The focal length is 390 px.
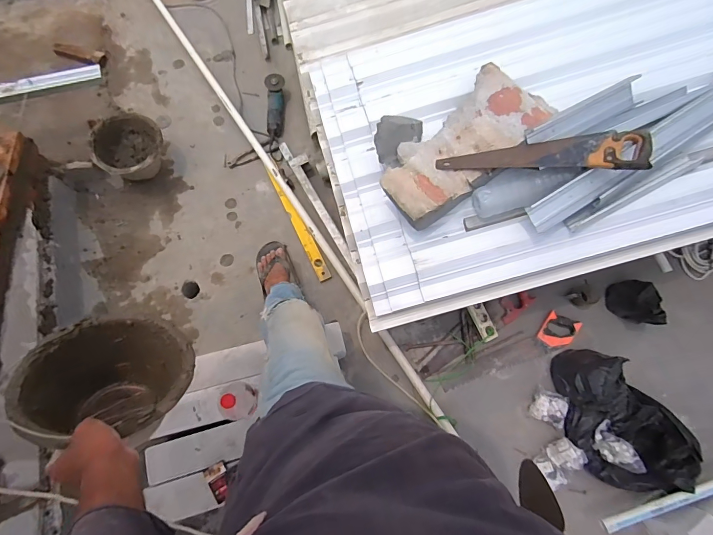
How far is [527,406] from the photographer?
130.1 centimetres

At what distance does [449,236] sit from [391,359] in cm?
50.9

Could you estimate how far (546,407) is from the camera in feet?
4.192

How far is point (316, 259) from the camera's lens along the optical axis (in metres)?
1.448

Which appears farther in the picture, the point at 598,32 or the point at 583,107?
the point at 598,32

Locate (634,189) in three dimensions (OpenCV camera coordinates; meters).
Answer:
(0.723, -0.203, 1.006)

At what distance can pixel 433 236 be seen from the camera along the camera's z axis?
3.574ft

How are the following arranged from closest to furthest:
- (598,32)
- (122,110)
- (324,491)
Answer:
(324,491), (598,32), (122,110)

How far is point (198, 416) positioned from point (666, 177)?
1428 mm

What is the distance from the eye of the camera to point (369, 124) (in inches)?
47.58

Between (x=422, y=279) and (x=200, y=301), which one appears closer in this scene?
(x=422, y=279)

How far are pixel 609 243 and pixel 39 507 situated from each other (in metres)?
1.604

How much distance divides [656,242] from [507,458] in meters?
0.821

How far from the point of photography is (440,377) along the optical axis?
135.5 cm

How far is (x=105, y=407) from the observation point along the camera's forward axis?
2.457ft

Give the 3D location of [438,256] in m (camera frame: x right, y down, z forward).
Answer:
(0.228, -0.030, 1.072)

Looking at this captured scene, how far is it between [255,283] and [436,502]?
1.227 metres

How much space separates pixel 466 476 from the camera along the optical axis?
0.326 m

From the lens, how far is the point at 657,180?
1009mm

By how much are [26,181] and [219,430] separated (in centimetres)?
101.4

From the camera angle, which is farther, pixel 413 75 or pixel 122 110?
pixel 122 110

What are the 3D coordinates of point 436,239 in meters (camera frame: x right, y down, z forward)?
(0.226, -0.079, 1.086)

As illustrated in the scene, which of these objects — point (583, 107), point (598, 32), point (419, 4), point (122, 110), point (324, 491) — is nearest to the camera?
point (324, 491)
